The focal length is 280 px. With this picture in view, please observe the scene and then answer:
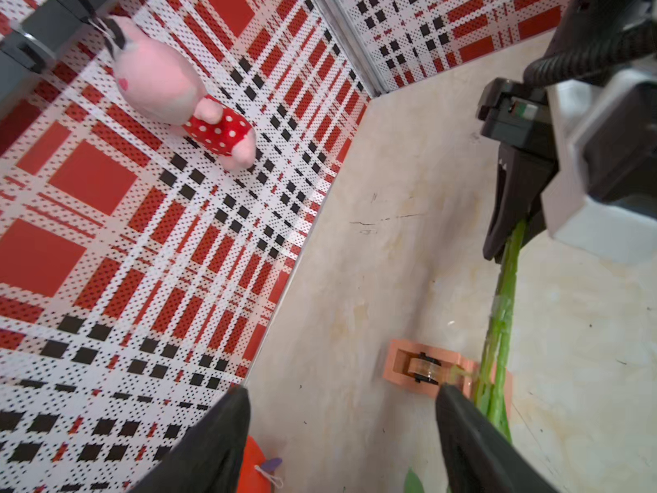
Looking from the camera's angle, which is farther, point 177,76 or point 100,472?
point 100,472

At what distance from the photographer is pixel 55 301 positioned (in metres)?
0.368

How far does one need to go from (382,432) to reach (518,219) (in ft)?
0.907

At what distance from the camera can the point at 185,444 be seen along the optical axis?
0.069 m

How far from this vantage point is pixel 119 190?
407mm

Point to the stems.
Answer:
[501, 320]

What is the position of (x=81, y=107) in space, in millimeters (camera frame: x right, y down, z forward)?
(-319, -169, 373)

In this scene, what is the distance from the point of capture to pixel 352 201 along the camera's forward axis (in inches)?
22.38

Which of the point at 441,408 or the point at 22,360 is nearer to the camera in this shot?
the point at 441,408

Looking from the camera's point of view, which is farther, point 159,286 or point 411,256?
point 159,286

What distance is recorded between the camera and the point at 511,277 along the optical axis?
0.527ft

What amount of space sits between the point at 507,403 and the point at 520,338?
0.063 meters

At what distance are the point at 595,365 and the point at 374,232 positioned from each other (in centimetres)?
31.9

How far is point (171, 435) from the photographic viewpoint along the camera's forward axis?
47.9 cm

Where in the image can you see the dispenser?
[424,371]

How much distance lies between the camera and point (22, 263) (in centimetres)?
34.6

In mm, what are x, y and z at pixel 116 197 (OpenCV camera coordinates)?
(-299, -65, 406)

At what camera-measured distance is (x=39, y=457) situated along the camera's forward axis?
368 mm

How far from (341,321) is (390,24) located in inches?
24.33
